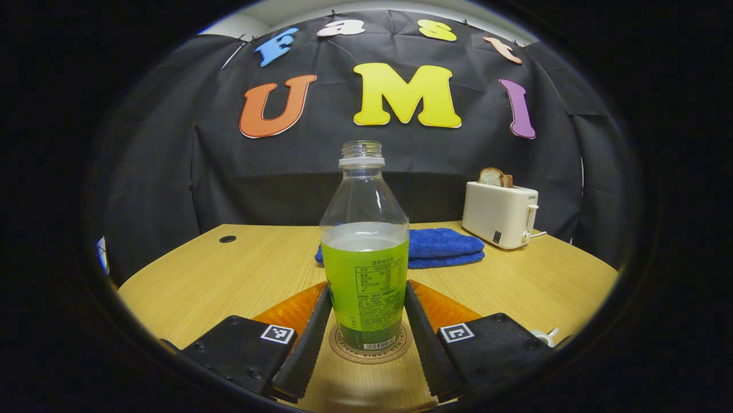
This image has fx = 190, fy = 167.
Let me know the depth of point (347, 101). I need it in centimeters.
46.0
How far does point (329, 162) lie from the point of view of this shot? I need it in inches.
19.3
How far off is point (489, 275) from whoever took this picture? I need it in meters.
0.242
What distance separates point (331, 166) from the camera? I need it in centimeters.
49.1
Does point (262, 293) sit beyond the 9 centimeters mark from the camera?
yes
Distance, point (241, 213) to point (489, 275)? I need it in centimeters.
71.2
